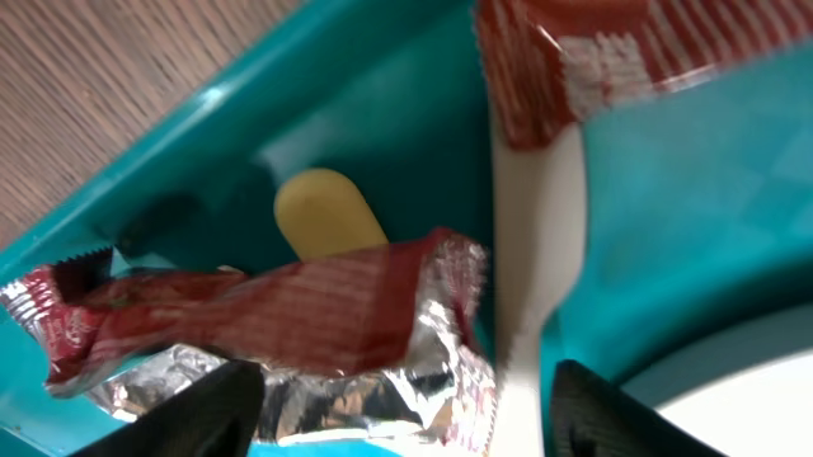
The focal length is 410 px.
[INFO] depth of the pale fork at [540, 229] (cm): 9.8
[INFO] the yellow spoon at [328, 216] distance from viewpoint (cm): 10.3
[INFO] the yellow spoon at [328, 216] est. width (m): 0.022
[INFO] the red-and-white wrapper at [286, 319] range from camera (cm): 9.5
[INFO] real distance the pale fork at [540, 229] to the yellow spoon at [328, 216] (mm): 52
